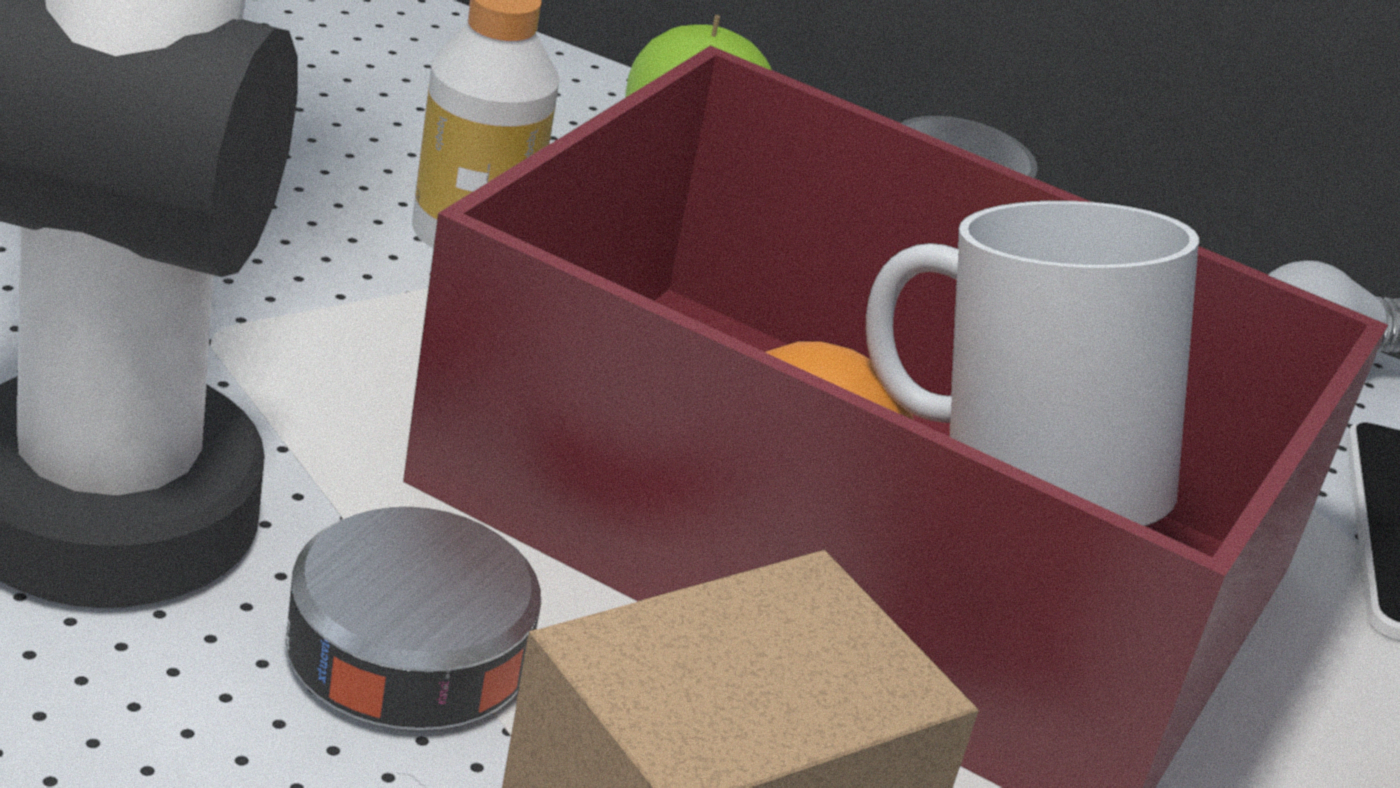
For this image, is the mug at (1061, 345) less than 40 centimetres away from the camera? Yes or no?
no
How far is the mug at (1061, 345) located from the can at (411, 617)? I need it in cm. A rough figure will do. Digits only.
24
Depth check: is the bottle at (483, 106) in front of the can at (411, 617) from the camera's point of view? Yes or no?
no
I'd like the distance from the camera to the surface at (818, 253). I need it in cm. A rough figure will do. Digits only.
97
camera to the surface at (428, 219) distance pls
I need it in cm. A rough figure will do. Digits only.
102
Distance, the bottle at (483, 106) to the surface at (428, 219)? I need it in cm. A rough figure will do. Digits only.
7
